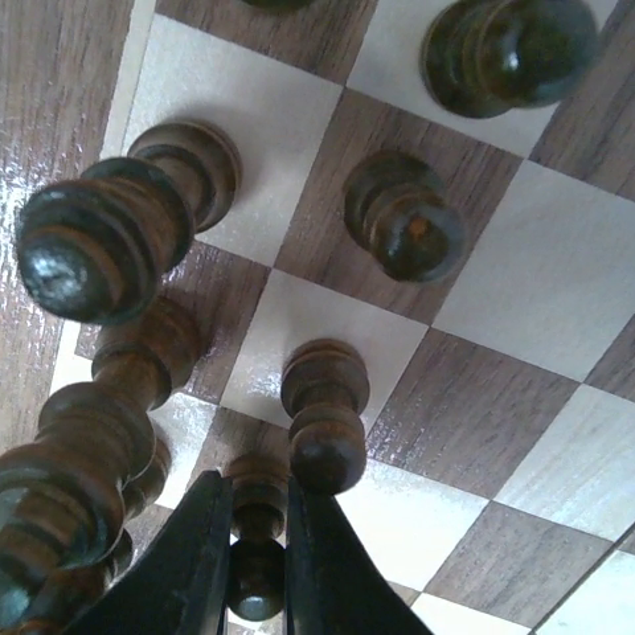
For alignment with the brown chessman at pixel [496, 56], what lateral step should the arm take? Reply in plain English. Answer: About 2.3 centimeters to the right, I think.
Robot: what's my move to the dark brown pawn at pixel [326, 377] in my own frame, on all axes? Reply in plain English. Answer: Should be 1.0 centimeters to the right, 2.5 centimeters up and 0.2 centimeters forward.
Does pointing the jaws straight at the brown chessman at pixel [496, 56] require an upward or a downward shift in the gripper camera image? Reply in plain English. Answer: Should be up.
